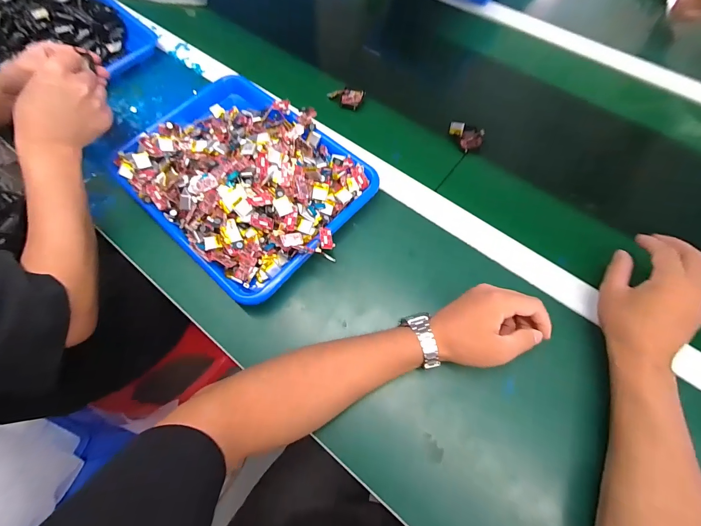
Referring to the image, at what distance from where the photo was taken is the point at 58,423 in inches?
32.08

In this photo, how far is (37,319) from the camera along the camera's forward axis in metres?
0.355

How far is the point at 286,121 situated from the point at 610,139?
2.998 ft

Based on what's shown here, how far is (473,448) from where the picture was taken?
342 mm

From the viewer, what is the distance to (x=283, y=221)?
1.290 feet

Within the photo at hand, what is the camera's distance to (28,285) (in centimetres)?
34.4

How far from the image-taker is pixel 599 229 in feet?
1.413

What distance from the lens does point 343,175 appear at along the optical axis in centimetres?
44.1

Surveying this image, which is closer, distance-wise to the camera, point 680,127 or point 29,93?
point 29,93

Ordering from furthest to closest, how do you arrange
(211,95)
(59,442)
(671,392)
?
(59,442), (211,95), (671,392)

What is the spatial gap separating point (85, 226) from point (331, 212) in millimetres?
306

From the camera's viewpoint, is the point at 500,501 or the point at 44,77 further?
the point at 44,77

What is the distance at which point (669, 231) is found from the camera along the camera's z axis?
838 mm

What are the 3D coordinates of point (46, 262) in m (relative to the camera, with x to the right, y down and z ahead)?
(-0.346, 0.000, 0.369)

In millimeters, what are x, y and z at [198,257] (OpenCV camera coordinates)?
(-182, -6, 388)

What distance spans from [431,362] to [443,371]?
4.4 centimetres

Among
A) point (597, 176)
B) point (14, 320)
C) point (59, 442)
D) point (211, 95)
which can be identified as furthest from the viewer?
point (597, 176)

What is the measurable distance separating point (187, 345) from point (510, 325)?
2.284ft

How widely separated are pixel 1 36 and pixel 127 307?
1.641 ft

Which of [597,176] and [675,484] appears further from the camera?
[597,176]

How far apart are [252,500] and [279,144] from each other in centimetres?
54.6

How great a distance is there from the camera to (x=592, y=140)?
915 mm

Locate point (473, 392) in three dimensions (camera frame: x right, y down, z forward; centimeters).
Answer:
(13.5, 14.3, 35.7)
